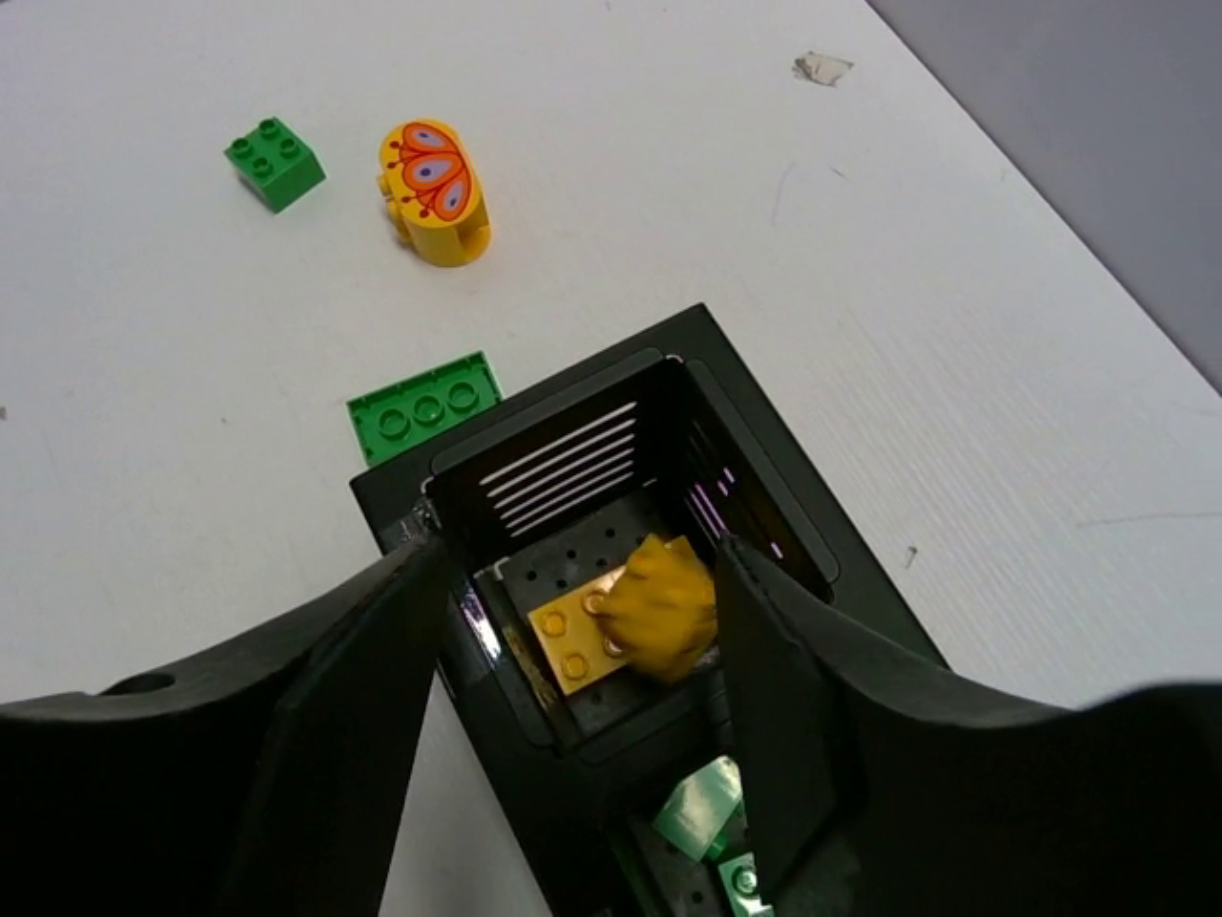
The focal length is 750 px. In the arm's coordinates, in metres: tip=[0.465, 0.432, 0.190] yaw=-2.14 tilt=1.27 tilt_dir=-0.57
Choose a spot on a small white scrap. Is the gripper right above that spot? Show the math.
Small white scrap: at (816, 67)
Where the gripper would land: (587, 646)
Error right in the picture ~ 0.117 m
Error up in the picture ~ 0.312 m
Picture right, in the arm's axes = (cos(yaw), sin(yaw)) = (cos(-2.14), sin(-2.14)) = (-0.539, -0.842)
Picture up, in the arm's axes = (-sin(yaw), cos(yaw)) = (0.842, -0.539)
Move = error right * picture right + error up * picture up = 0.117 * (-0.539, -0.842) + 0.312 * (0.842, -0.539) = (0.200, -0.267) m
Goal = tip + move = (0.465, 0.432) + (0.200, -0.267) = (0.665, 0.165) m
Length of the move = sqrt(0.200**2 + (-0.267)**2) = 0.334 m
Lined up (within 0.02 m)? 0.334 >= 0.02, so no
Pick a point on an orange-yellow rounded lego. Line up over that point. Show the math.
Orange-yellow rounded lego: at (430, 190)
Where the gripper would land: (587, 646)
Error right in the picture ~ -0.075 m
Error up in the picture ~ 0.203 m
Picture right, in the arm's axes = (cos(yaw), sin(yaw)) = (cos(-2.14), sin(-2.14)) = (-0.539, -0.842)
Picture up, in the arm's axes = (-sin(yaw), cos(yaw)) = (0.842, -0.539)
Move = error right * picture right + error up * picture up = -0.075 * (-0.539, -0.842) + 0.203 * (0.842, -0.539) = (0.211, -0.046) m
Goal = tip + move = (0.465, 0.432) + (0.211, -0.046) = (0.676, 0.386) m
Length of the move = sqrt(0.211**2 + (-0.046)**2) = 0.216 m
Lined up before the move (within 0.02 m)? 0.216 >= 0.02, so no
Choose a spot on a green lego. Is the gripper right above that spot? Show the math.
Green lego: at (270, 157)
Where the gripper would land: (587, 646)
Error right in the picture ~ -0.159 m
Error up in the picture ~ 0.233 m
Picture right, in the arm's axes = (cos(yaw), sin(yaw)) = (cos(-2.14), sin(-2.14)) = (-0.539, -0.842)
Picture up, in the arm's axes = (-sin(yaw), cos(yaw)) = (0.842, -0.539)
Move = error right * picture right + error up * picture up = -0.159 * (-0.539, -0.842) + 0.233 * (0.842, -0.539) = (0.282, 0.008) m
Goal = tip + move = (0.465, 0.432) + (0.282, 0.008) = (0.747, 0.440) m
Length of the move = sqrt(0.282**2 + 0.008**2) = 0.282 m
Lined up (within 0.02 m)? 0.282 >= 0.02, so no
